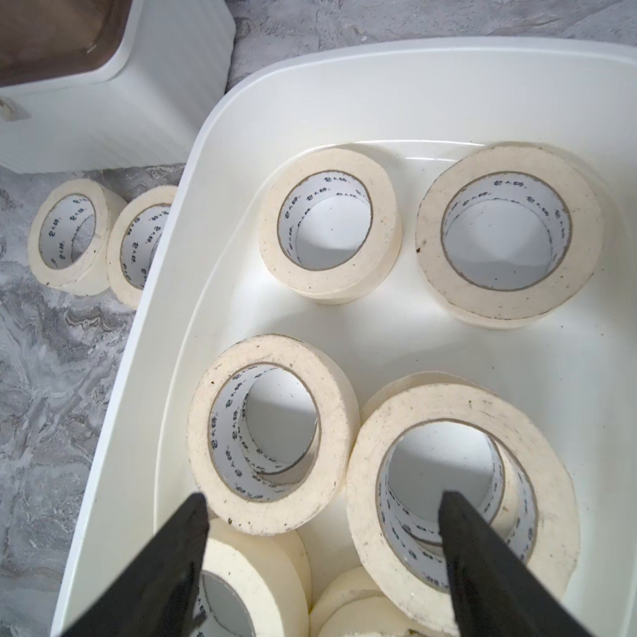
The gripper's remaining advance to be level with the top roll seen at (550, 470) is 7 cm.
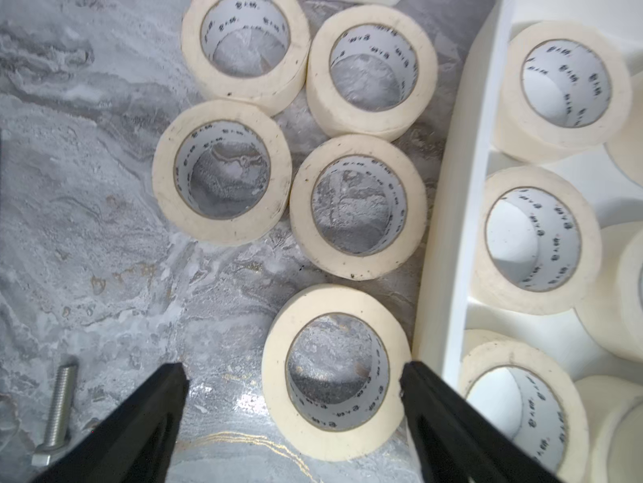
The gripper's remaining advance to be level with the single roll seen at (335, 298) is 10 cm.
